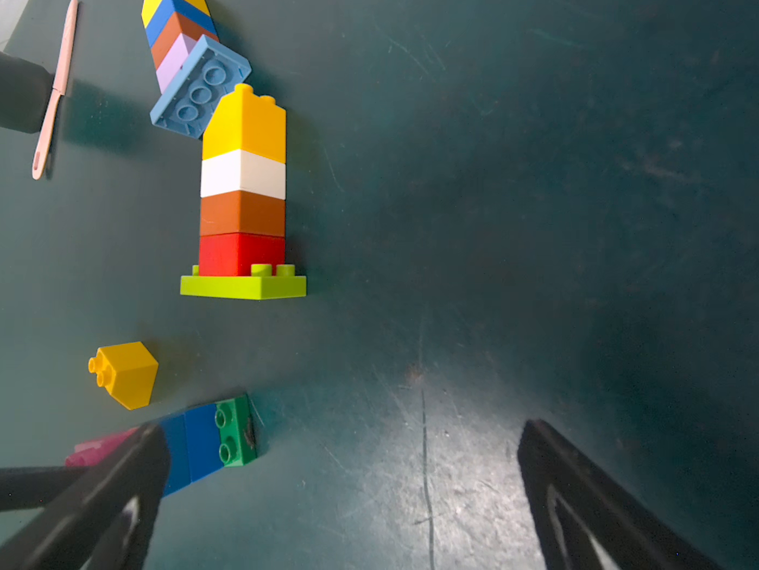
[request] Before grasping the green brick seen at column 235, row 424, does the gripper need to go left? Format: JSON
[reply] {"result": true}
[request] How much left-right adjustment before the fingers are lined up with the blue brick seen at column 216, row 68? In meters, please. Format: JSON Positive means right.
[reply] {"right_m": -0.074}
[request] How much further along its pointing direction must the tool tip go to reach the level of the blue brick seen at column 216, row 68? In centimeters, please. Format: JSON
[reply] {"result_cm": 18.3}
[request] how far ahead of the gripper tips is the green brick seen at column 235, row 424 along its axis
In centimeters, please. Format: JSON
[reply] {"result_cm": 7.2}
